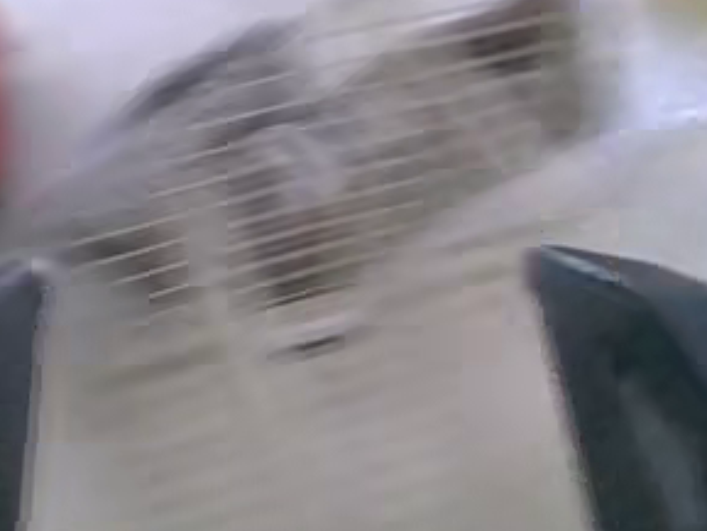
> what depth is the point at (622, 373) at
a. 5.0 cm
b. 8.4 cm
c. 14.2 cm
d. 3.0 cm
b
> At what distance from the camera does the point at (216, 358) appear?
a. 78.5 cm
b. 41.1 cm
b
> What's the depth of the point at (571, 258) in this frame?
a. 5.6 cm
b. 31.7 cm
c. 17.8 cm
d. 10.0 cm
d
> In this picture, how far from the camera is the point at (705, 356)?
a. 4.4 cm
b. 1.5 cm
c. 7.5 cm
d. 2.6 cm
c
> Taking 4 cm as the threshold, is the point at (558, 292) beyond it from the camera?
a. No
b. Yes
b
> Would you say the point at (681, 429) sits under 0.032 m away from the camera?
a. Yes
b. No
b
